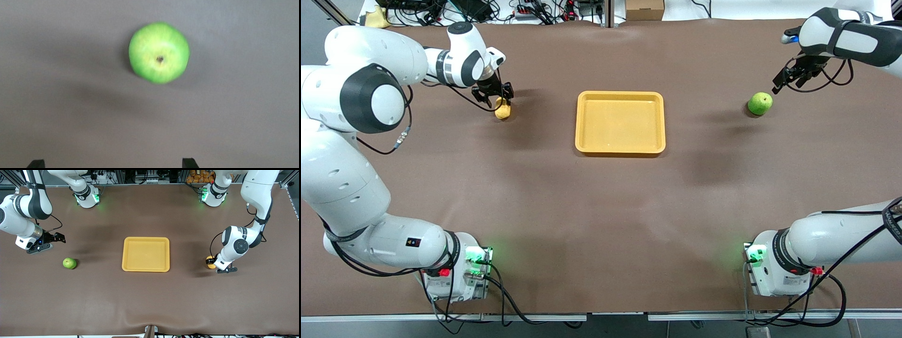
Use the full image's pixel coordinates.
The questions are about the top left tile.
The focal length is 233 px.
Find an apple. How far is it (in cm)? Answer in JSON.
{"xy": [159, 51], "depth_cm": 26.8}
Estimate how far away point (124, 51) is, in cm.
34.0
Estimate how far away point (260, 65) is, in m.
0.325
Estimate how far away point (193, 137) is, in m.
0.356
